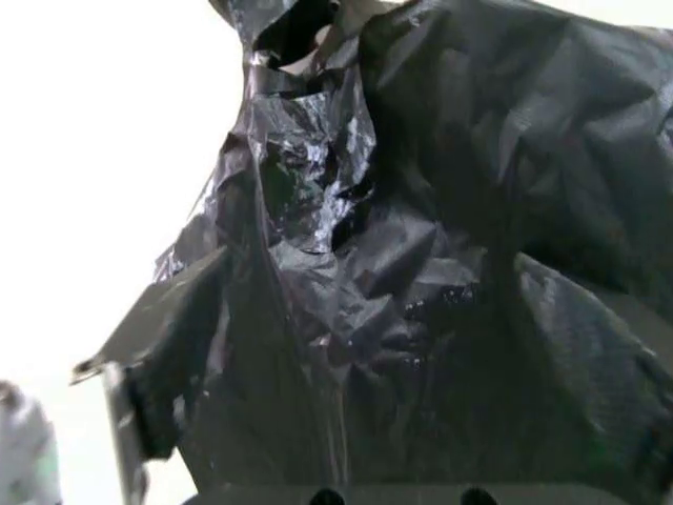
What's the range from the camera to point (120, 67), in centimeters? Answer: approx. 23.3 cm
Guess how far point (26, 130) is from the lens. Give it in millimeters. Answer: approx. 280 mm
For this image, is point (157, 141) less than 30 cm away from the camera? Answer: yes
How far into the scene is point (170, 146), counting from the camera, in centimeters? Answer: approx. 23.3 cm
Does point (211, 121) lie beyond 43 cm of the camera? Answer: no
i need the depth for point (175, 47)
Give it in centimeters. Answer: approx. 21.4 cm
